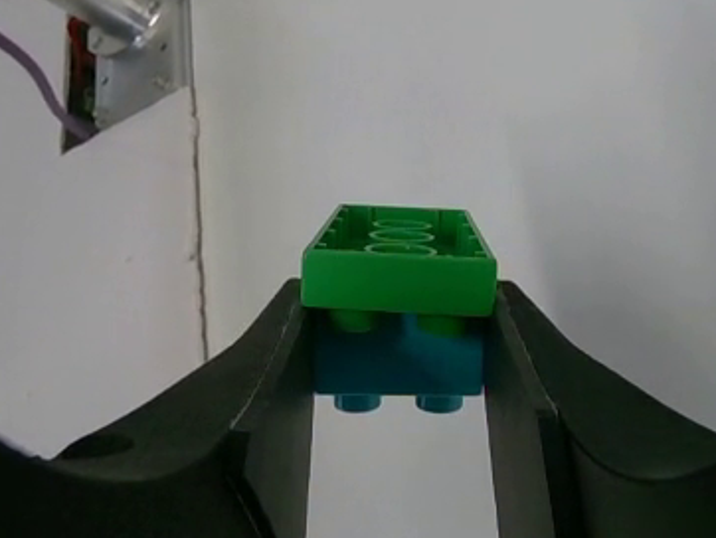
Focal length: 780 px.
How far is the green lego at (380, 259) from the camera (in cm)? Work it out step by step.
True size ≈ 3.1 cm
Edge pixels: (303, 257), (495, 264)
Size in pixels = √((495 - 303)² + (264 - 257)²) = 192 px
Distance = focal length × true size / size in pixels = 780 × 3.1 / 192 = 12.6 cm
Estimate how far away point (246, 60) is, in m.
0.514
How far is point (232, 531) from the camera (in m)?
0.072
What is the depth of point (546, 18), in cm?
40.3
